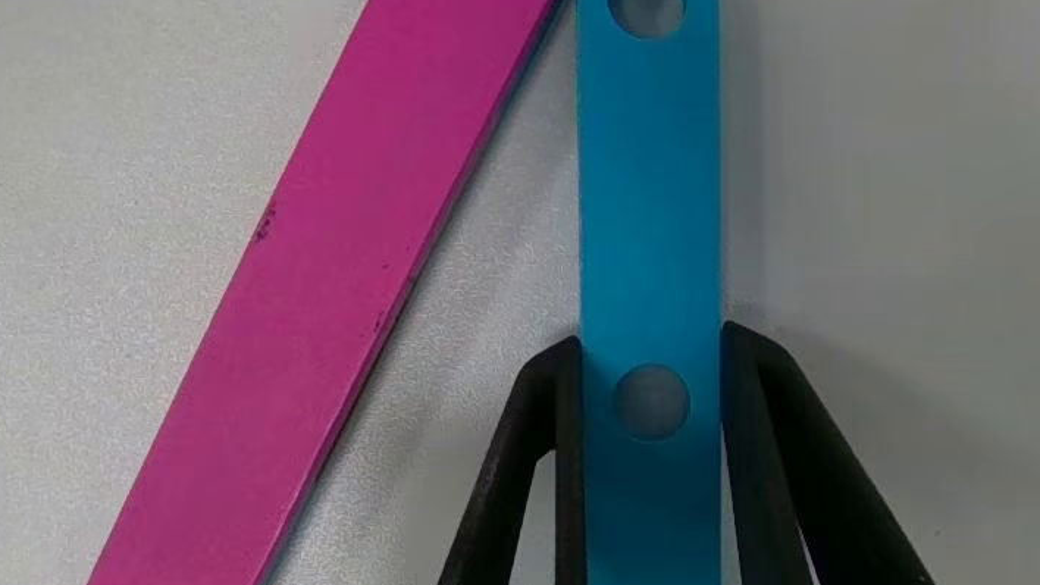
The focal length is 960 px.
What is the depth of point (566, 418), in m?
0.113
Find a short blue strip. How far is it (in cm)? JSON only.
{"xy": [651, 352], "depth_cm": 12.1}
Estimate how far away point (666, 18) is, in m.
0.125
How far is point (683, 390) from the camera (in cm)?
12.3
